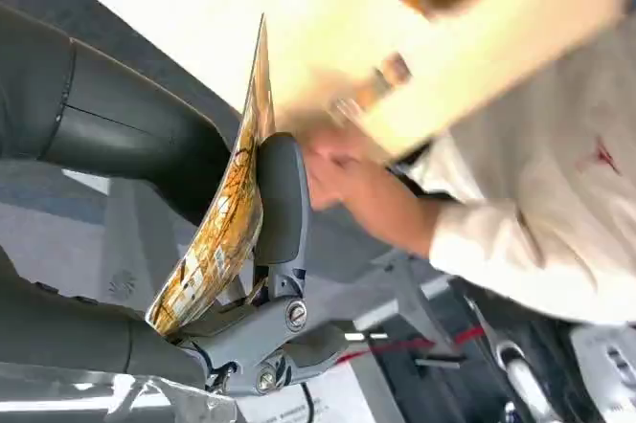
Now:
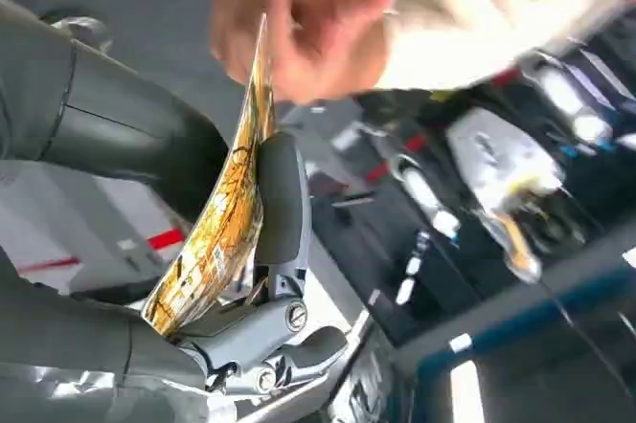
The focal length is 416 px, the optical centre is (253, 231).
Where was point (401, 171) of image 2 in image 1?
[506, 361]
